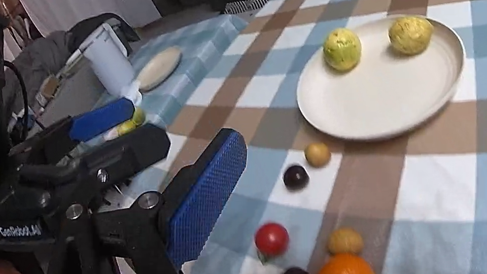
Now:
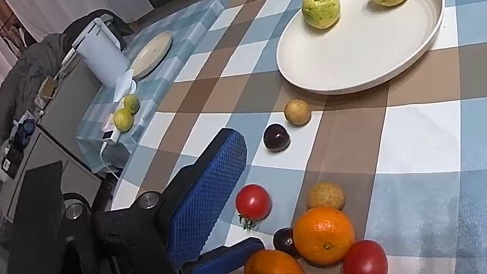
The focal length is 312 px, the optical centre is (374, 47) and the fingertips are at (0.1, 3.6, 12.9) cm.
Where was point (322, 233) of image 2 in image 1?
out of view
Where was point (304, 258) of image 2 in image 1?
out of view
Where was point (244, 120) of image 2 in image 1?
[261, 154]
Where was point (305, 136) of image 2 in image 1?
[324, 179]
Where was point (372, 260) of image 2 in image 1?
out of view
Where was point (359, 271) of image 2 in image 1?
out of view
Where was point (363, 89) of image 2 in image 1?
[383, 138]
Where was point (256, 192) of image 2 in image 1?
[276, 230]
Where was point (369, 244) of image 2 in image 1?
out of view
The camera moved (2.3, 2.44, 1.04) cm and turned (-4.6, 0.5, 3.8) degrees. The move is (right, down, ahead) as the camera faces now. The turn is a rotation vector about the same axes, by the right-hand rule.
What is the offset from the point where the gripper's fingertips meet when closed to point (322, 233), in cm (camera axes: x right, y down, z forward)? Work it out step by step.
Same point in image 1: out of view, so can't triangulate
Depth ≈ 18.3 cm
Right of the camera ≈ -3.6 cm
Down from the camera ≈ 12.7 cm
Offset = (right, down, depth) - fingertips = (-3.6, 12.7, 18.3) - (0.1, 3.6, 12.9) = (-3.7, 9.1, 5.4) cm
Between the fingers? no
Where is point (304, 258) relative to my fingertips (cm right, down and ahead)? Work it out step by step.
Same point in image 1: out of view, so can't triangulate
Depth ≈ 18.2 cm
Right of the camera ≈ -5.0 cm
Down from the camera ≈ 15.1 cm
Offset = (right, down, depth) - fingertips = (-5.0, 15.1, 18.2) - (0.1, 3.6, 12.9) = (-5.1, 11.5, 5.3) cm
Between the fingers? no
